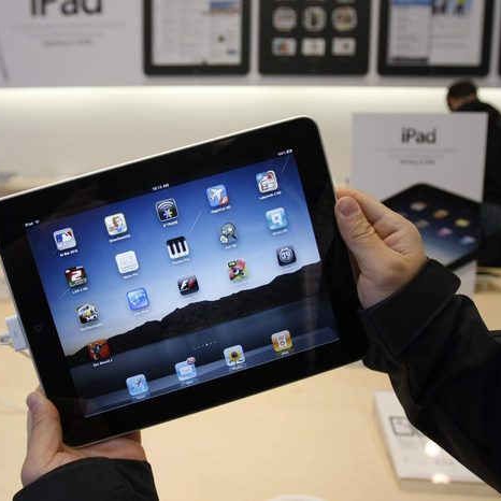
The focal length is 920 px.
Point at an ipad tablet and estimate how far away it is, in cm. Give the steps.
Pixel: (183, 280)
Endpoints: (25, 325), (338, 234)
Size in the image = sqrt((338 - 25)^2 + (325 - 234)^2) = 326 px
Real size ≈ 24.0 cm
Distance from the camera = focal length * real size / size in the image = 920 * 24.0 / 326 = 67.7 cm
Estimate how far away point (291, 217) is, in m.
0.686
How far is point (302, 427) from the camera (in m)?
0.818
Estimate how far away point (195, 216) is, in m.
0.680
